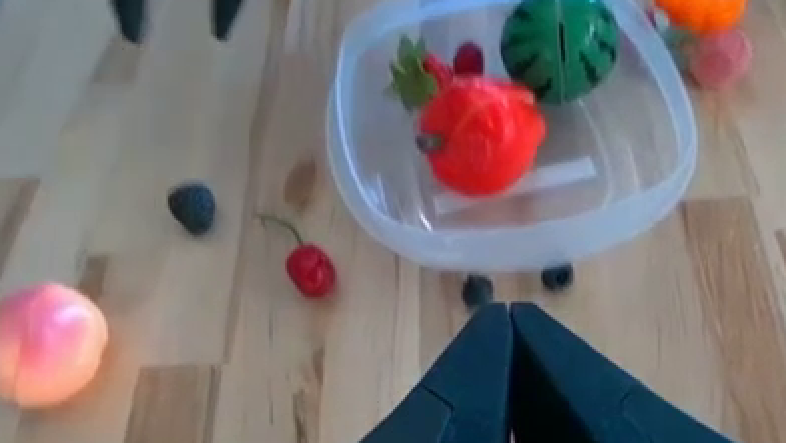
If the blackberry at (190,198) and the green melon are sorted by x with reverse=False, which ends up last, the blackberry or the green melon?
the green melon
Would pushing the green melon toward the gripper mean moving it rightward in the camera's view?
no
If this photo were flipped horizontally, which side would the blackberry be on, left or right?
right
